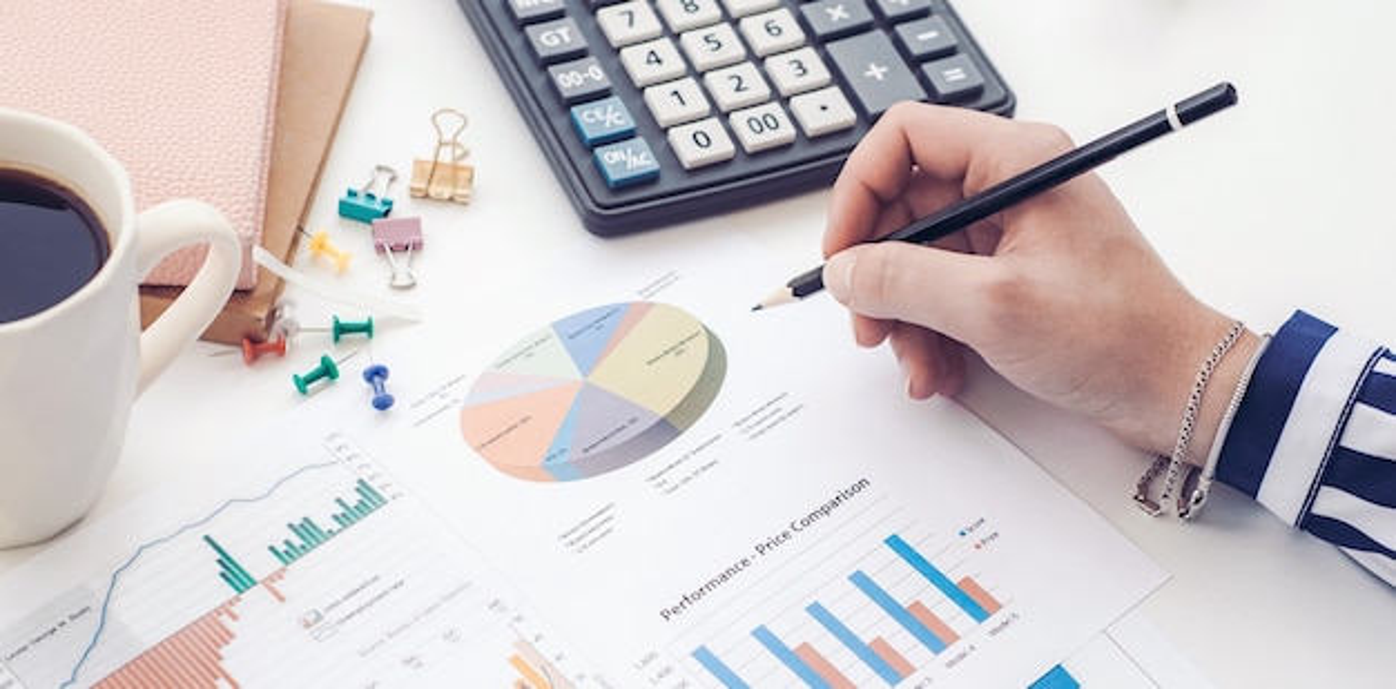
> What's the overall length of the silver bracelet near (1183, 433)?
(A) 67 mm
(B) 122 mm
A
> Along the viewing direction, how far away is the silver bracelet near (1183, 433)?
(A) 342 mm
(B) 1618 mm
(C) 744 mm
C
> is the binder clip near (444, 163) thinner than 10 mm across
(A) Yes
(B) No
B
> Can you estimate how wide the black pencil near (1033, 181) actually is? No need to be exact.
6 mm
